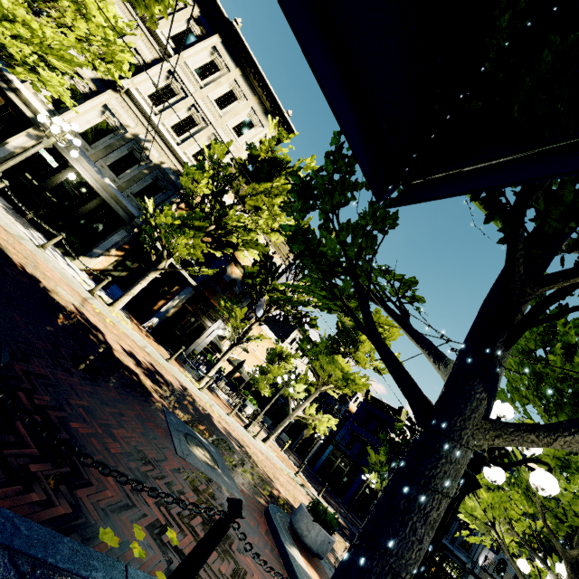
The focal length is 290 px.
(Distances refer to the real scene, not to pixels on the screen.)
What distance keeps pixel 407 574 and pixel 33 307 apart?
22.4ft

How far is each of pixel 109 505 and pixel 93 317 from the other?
7.29 metres

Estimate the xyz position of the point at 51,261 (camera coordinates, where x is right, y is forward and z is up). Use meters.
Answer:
(-7.80, 9.47, 0.90)

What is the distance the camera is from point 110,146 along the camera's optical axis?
13656mm

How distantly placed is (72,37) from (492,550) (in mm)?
29606

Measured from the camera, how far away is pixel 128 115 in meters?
14.0

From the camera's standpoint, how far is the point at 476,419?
1.78m

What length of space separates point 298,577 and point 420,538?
182 inches

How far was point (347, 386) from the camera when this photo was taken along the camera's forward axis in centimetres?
1564

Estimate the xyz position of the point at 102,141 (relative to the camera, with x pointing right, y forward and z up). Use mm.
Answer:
(-8782, 13609, 6954)

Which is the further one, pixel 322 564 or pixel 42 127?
pixel 42 127

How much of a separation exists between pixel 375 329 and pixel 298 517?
637 cm

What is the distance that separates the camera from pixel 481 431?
1.75m

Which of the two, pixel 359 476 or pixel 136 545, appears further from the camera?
pixel 359 476

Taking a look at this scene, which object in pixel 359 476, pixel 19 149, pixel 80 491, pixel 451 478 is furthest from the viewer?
pixel 359 476

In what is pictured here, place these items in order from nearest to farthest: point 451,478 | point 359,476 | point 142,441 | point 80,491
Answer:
point 451,478, point 80,491, point 142,441, point 359,476

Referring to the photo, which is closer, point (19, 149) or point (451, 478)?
point (451, 478)

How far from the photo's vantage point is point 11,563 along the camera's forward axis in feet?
5.26

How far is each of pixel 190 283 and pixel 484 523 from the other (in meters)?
14.0

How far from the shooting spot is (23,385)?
3252mm

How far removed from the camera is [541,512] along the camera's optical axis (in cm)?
449

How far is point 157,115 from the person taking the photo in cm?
1452

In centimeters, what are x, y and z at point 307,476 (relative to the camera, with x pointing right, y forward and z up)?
(144, 2358, -1522)
